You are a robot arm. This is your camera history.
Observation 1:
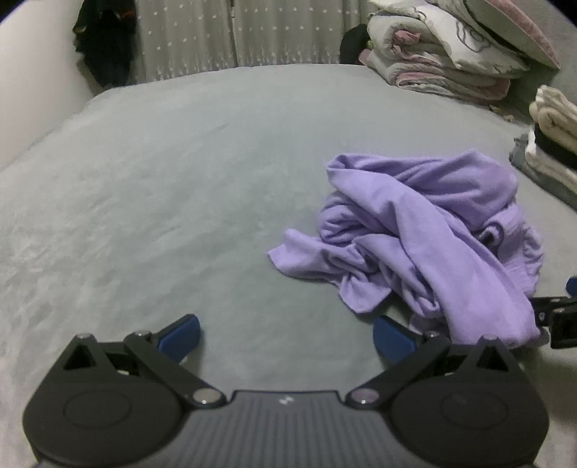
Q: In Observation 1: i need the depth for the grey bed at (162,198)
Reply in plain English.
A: It's roughly 24.2cm from the lens.
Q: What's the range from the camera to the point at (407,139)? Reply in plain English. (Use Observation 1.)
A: About 34.1cm from the camera.
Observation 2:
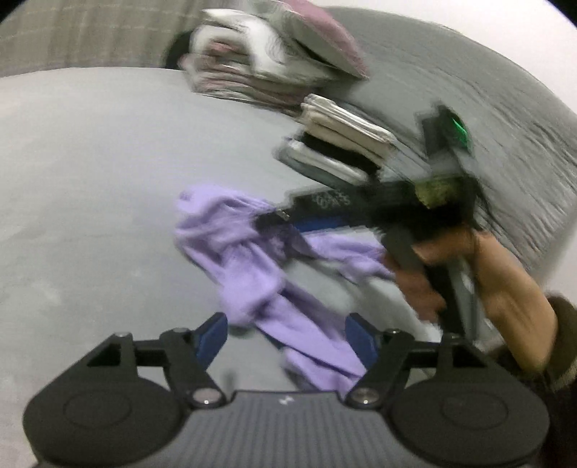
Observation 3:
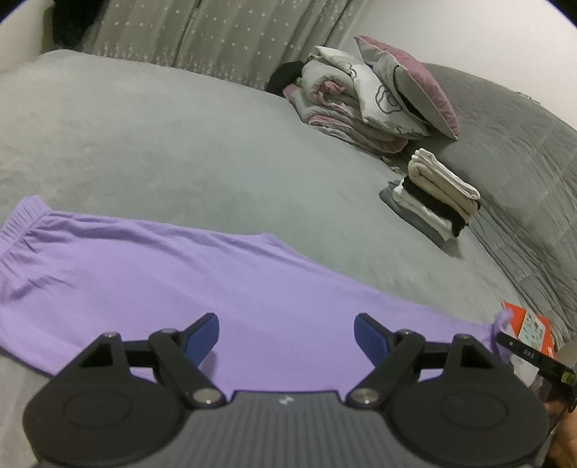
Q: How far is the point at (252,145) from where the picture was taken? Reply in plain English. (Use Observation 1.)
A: 31.9cm from the camera.
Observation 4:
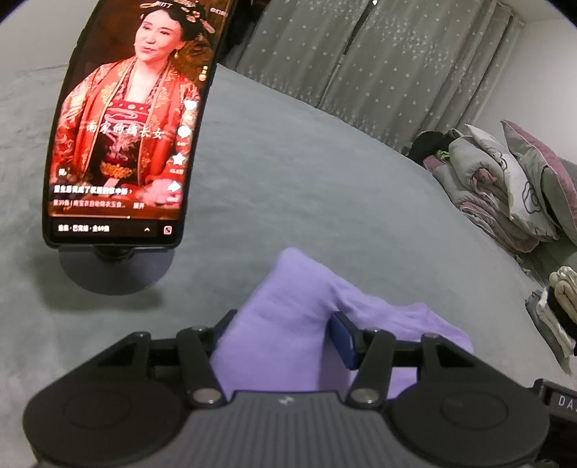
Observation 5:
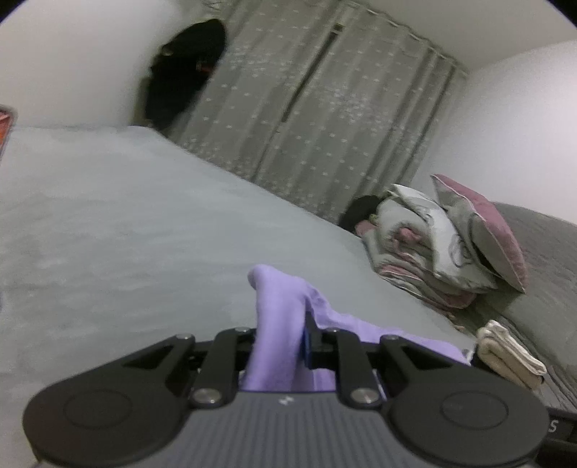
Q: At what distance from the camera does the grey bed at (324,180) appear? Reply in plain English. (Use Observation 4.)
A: The camera is 39.6cm from the grey bed at (324,180).
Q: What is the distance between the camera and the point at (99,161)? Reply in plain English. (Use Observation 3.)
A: Approximately 26.6cm.
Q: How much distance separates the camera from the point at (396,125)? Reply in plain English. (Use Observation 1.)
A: 38.6cm.
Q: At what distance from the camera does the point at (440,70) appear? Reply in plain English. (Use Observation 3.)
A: Looks like 101.0cm.
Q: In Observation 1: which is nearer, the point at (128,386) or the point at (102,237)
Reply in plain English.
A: I'd say the point at (128,386).
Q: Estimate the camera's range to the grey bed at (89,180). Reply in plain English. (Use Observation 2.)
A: Its depth is about 27.7cm.
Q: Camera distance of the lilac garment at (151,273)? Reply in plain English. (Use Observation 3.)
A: Maybe 18.9cm.
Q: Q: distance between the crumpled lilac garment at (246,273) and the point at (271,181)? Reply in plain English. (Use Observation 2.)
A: Around 25.3cm, point to point.
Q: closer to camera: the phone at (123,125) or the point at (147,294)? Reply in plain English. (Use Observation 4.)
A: The phone at (123,125) sits closer.
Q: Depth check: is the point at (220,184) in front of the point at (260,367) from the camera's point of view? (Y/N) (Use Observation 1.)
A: N
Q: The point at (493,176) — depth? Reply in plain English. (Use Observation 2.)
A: 58.2cm from the camera.
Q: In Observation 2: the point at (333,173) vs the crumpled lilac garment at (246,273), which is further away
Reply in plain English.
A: That's the point at (333,173).
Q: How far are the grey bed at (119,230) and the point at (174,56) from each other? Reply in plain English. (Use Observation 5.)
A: Around 225.8cm, point to point.
